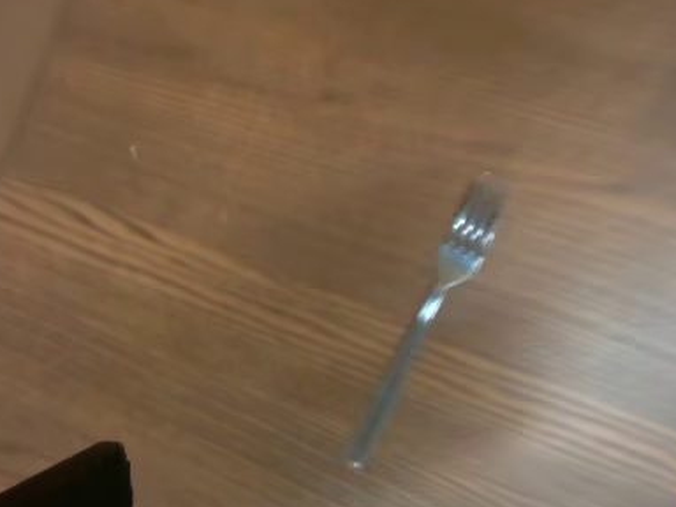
Prompt: Robot, how far are your fingertips from the metal fork seen at (467, 243)? Reply in plain English.
Response: Measured at the fingertips, my distance to the metal fork seen at (467, 243) is 0.250 metres.

